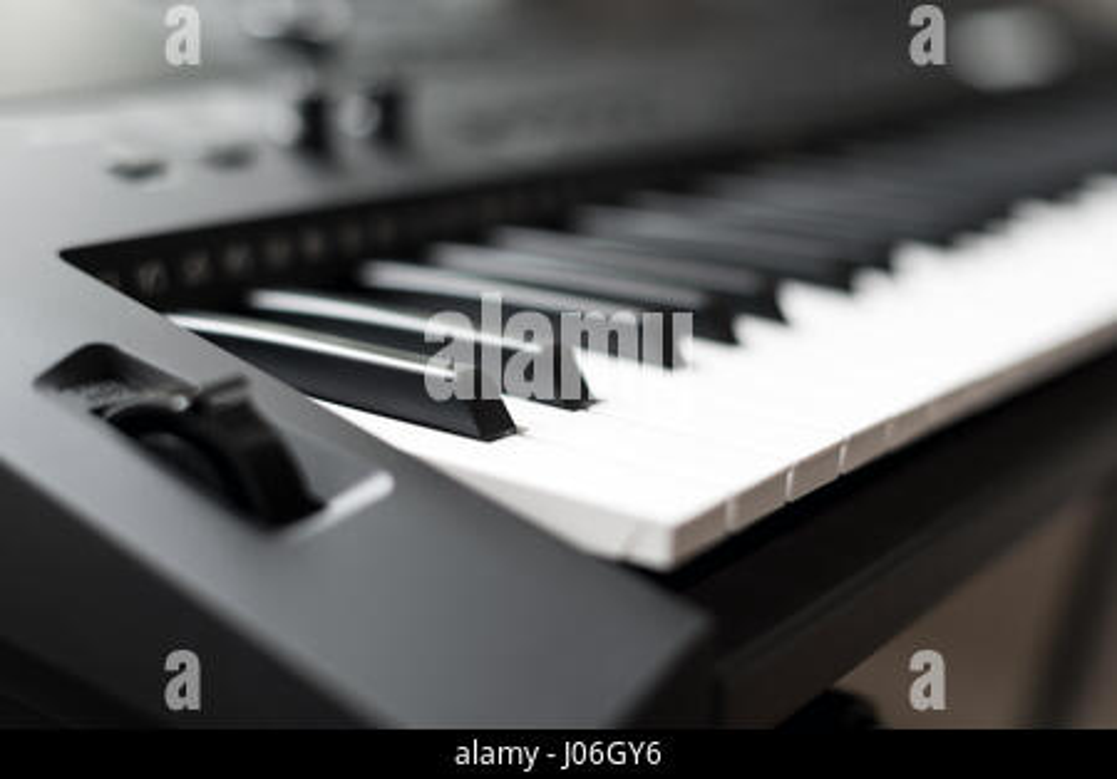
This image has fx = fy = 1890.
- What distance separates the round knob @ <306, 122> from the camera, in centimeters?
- That's 58.8 centimeters.
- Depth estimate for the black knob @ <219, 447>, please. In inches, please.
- 14.4 inches or so.
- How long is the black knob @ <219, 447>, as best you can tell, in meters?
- That's around 0.042 meters.
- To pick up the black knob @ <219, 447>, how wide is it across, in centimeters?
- Around 2.1 centimeters across.
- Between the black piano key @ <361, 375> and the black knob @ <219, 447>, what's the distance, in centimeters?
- Approximately 7.6 centimeters.
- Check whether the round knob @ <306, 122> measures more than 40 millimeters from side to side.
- No.
